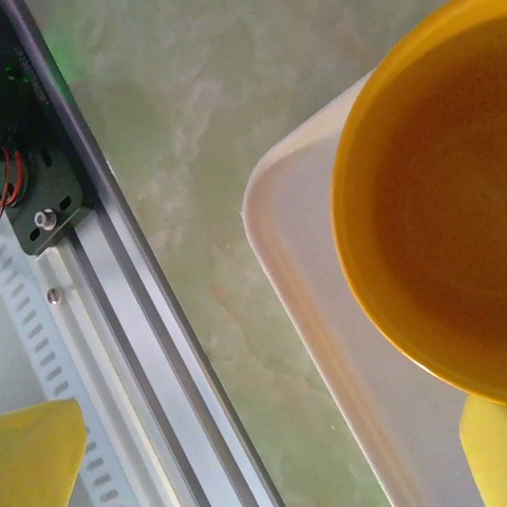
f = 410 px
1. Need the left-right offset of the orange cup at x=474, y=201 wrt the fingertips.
73 mm right
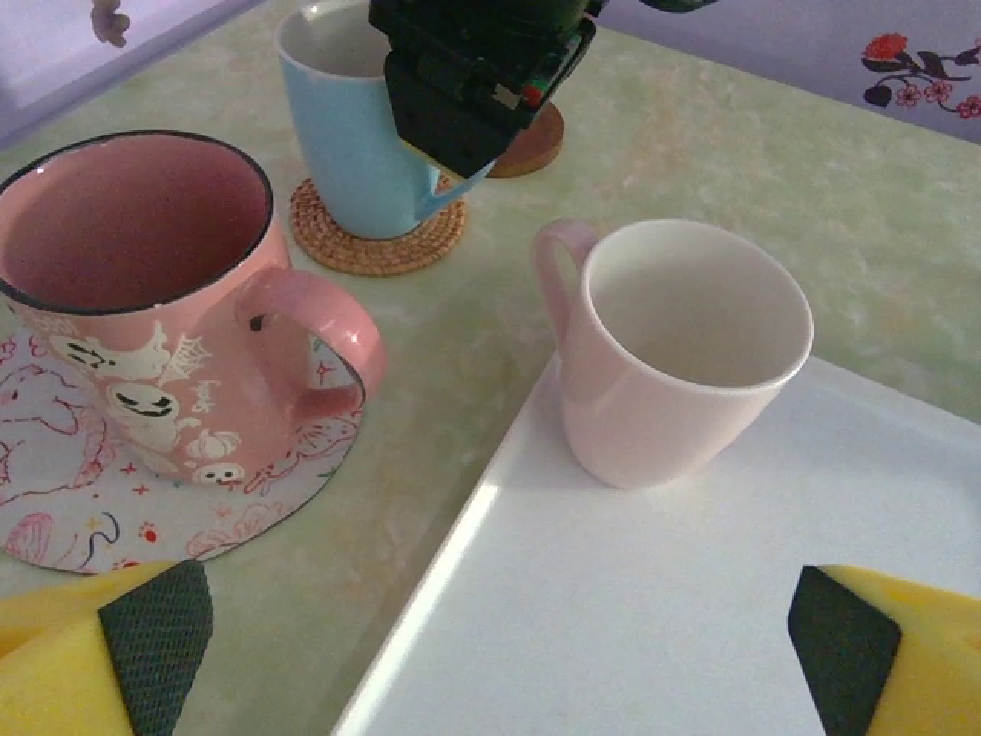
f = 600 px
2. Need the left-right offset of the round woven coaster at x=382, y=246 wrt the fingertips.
70 mm left
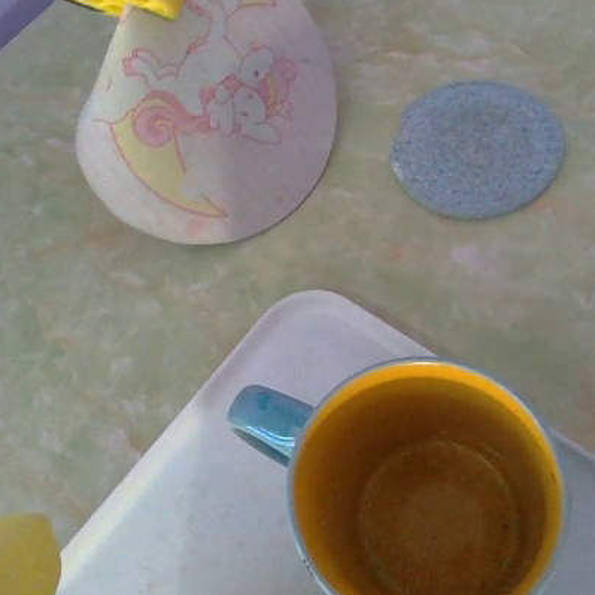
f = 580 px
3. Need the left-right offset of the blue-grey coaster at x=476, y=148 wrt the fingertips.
88 mm right
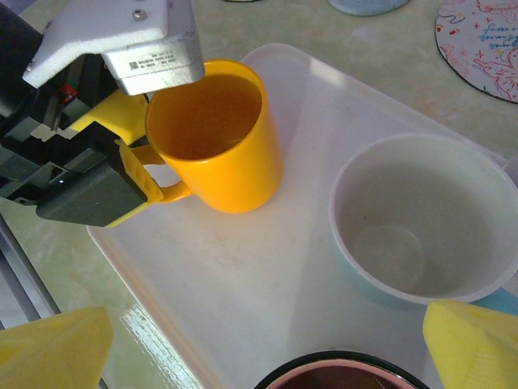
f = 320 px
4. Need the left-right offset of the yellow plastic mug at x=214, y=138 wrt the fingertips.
43 mm left
